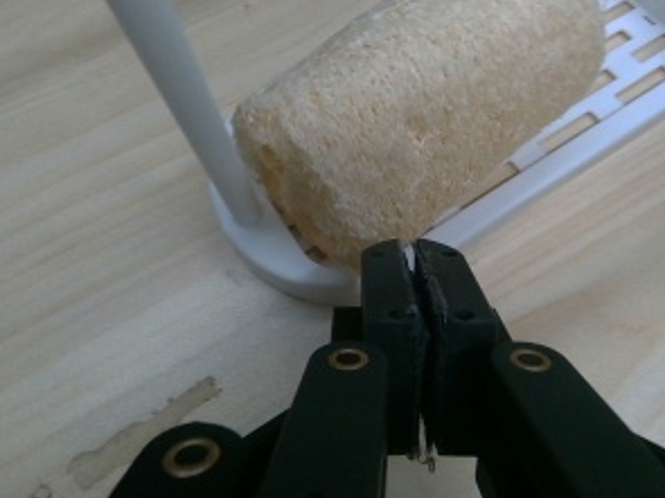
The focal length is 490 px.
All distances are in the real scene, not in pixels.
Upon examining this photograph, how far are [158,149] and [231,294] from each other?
0.052 meters

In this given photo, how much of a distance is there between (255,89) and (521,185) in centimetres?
8.8

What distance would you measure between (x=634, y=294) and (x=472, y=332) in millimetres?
79

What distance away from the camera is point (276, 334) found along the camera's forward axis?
0.424 ft

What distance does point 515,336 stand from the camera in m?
0.124

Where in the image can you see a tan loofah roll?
(429, 104)

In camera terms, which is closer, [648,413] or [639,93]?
[648,413]

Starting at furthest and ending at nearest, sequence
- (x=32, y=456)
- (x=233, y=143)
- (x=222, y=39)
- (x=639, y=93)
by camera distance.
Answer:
(x=222, y=39) > (x=639, y=93) > (x=32, y=456) > (x=233, y=143)

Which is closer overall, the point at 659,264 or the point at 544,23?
the point at 544,23

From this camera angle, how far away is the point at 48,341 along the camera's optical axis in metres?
0.134

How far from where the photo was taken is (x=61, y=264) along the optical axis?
5.56 inches

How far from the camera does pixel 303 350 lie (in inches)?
5.01

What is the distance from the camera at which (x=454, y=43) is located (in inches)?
3.82

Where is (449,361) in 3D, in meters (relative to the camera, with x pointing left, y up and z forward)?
(-0.018, -0.018, 0.075)

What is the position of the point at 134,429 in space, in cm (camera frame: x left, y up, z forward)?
(4.9, -4.5, 12.4)

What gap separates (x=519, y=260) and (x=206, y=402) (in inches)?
3.56

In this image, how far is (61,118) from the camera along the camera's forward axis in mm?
159

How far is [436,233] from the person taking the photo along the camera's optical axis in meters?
0.133

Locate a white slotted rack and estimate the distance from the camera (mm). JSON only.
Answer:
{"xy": [663, 57], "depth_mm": 149}
